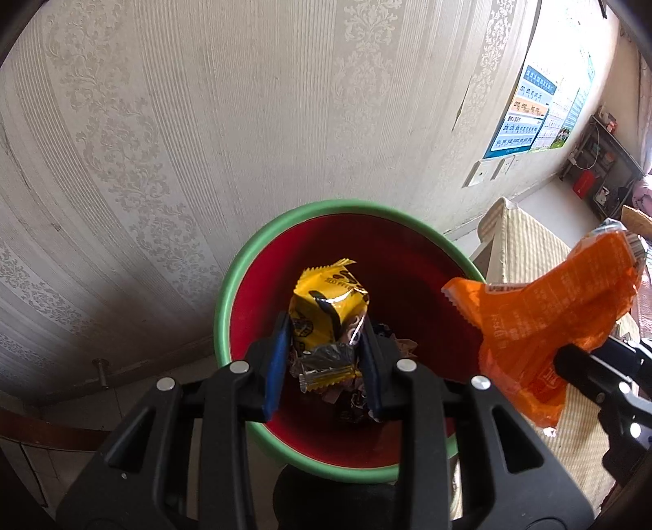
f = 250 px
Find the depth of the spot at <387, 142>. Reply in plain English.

I'd say 0.320 m.

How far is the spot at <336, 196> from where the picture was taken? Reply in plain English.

0.365 m.

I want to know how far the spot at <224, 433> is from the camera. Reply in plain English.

0.048 m.

